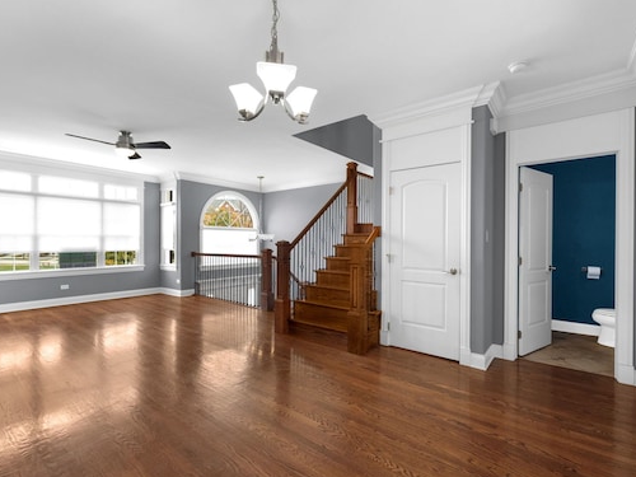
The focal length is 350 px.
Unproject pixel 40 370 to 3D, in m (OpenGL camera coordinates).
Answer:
(-2.59, -1.23, -3.10)

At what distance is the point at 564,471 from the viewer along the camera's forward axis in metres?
1.86

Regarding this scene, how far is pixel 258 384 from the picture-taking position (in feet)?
9.50

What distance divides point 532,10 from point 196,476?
3350 millimetres

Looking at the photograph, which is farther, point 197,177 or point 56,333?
point 197,177

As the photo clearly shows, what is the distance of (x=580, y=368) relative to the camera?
3480 mm

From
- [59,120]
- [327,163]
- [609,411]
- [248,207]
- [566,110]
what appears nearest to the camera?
[609,411]

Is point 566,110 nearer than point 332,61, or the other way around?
point 332,61

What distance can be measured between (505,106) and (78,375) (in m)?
4.86

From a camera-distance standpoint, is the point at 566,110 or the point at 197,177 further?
the point at 197,177

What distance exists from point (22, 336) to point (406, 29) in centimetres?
539

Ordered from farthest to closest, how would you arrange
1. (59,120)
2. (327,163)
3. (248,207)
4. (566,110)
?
(248,207)
(327,163)
(59,120)
(566,110)

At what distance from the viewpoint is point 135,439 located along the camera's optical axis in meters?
2.05

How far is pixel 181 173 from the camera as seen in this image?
7.24m

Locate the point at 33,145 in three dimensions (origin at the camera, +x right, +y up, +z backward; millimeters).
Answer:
(-4344, 1413, -5156)

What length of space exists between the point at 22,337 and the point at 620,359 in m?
6.43

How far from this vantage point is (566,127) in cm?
340

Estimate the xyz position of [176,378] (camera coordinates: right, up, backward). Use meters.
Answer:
(-1.26, -1.24, -2.99)

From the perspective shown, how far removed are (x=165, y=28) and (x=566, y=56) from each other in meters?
3.01

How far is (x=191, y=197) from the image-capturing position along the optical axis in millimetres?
7544

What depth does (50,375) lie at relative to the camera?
2.98 m

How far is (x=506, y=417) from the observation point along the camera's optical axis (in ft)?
7.98

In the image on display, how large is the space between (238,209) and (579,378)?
771 cm
